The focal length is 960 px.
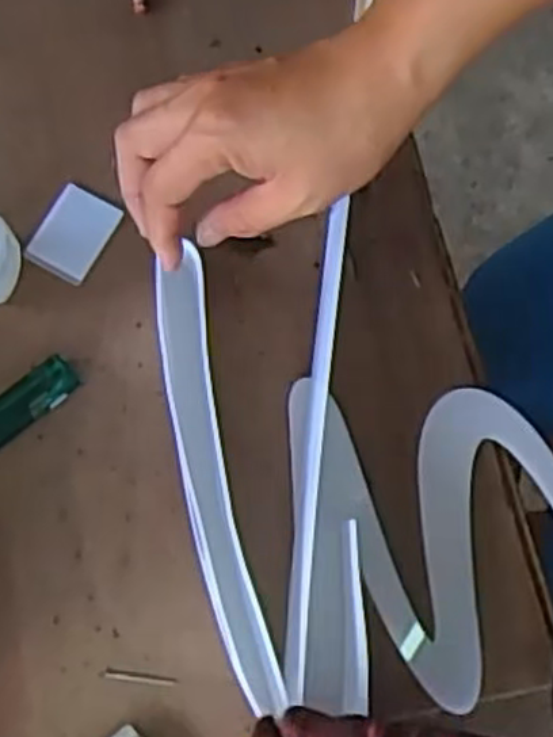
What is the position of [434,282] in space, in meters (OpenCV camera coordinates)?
(0.094, -0.052, 0.582)

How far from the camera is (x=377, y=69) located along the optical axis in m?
0.416

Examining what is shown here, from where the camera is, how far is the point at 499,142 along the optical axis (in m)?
1.449

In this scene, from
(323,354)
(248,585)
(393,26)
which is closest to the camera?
(393,26)

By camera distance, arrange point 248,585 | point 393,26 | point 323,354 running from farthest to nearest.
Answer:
point 323,354, point 248,585, point 393,26

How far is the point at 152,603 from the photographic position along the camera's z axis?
1.692 ft

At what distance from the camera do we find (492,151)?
57.10 inches

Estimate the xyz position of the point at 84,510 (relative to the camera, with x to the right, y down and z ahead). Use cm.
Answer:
(-10.6, 7.8, 52.4)

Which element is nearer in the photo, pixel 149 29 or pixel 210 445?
pixel 210 445

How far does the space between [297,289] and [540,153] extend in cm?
100.5

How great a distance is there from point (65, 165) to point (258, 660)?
306mm

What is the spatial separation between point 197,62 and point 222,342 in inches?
7.27

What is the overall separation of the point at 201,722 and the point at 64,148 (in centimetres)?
33.8

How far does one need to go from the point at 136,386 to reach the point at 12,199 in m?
0.140

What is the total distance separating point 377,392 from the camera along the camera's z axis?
55.5 centimetres

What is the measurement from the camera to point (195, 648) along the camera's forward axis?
0.512 metres

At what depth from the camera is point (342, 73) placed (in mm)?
422

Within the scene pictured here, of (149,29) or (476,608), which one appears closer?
(476,608)

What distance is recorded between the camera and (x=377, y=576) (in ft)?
1.722

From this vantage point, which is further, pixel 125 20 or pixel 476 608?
pixel 125 20

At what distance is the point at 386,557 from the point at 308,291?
0.158 metres

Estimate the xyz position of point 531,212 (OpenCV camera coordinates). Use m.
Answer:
(0.375, -0.232, 1.441)

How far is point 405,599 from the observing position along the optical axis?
0.524 metres
